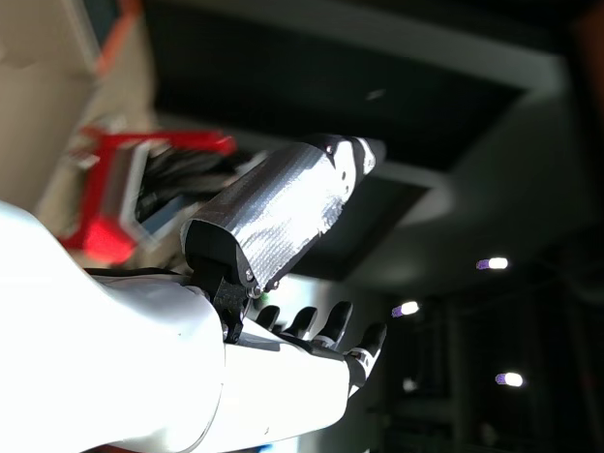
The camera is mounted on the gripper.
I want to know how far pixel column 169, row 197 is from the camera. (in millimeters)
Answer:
1322 mm
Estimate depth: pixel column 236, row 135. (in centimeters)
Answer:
272.5 cm
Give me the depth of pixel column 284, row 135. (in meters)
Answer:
2.734 m
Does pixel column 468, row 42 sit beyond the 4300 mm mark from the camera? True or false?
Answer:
false
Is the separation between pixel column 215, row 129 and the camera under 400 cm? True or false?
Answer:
true
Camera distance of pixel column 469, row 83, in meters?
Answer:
2.103 m
